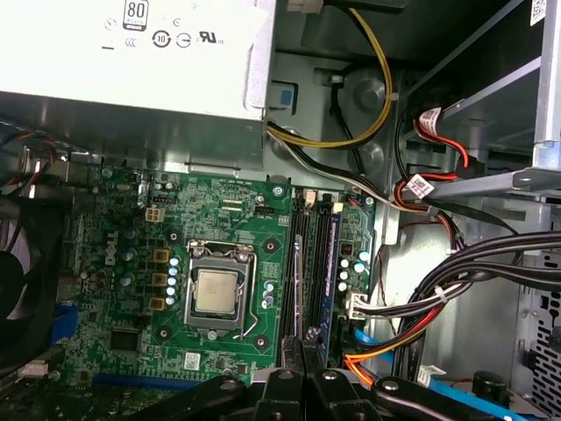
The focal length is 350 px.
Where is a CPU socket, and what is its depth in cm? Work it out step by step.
Position in the image: (223, 267)
Edge pixels: (218, 336), (222, 242)
Size in pixels = √((222 - 218)² + (336 - 242)²) = 94 px
Physical size ≈ 7.2 cm
Distance from the camera = focal length · physical size / size in pixels = 350 · 7.2 / 94 = 26.8 cm
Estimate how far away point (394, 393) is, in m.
0.099
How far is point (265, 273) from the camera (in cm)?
27.2
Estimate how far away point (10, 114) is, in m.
0.161
